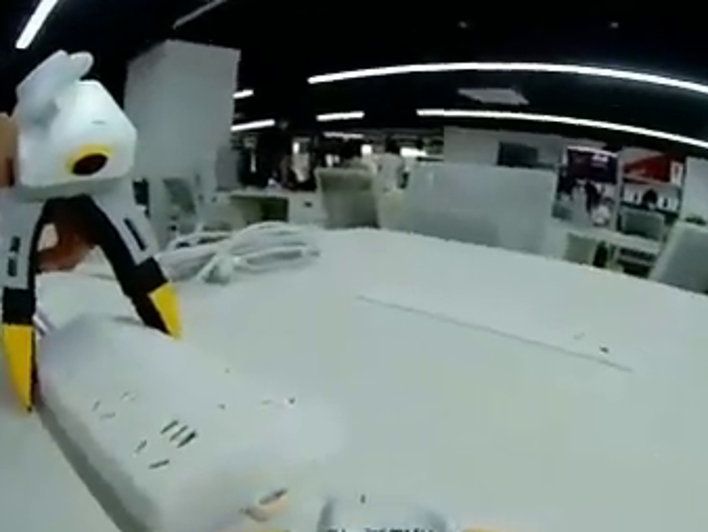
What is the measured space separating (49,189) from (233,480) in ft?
0.681

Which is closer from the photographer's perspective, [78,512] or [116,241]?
[78,512]

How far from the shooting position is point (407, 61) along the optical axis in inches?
181.25

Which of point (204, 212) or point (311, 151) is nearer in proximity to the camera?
point (204, 212)

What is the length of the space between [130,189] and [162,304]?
8.8 cm

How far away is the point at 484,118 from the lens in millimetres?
4903

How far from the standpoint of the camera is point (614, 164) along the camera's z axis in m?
3.796

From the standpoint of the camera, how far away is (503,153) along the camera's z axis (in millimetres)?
4812

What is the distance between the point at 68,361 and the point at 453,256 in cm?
69.9

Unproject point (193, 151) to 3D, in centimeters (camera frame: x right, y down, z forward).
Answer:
(-158.9, -118.9, 416.2)

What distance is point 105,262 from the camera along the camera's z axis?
655 millimetres

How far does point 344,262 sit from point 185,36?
489.9 cm

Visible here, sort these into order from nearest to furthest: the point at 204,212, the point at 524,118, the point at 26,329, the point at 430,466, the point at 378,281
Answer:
the point at 430,466, the point at 26,329, the point at 378,281, the point at 204,212, the point at 524,118

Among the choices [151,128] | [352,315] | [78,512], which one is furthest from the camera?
[151,128]

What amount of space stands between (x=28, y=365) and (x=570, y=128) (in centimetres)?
531.1

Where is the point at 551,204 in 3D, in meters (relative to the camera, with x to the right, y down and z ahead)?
(0.483, -0.168, 1.019)

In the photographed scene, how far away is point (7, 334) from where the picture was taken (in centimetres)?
19.6

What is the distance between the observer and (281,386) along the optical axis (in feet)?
0.841

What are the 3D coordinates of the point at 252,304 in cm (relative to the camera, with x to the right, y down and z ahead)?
(-10.0, 3.6, 43.0)

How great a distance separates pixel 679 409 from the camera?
0.766 ft

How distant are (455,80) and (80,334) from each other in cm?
525.9

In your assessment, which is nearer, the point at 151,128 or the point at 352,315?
the point at 352,315

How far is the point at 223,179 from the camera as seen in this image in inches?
148.23
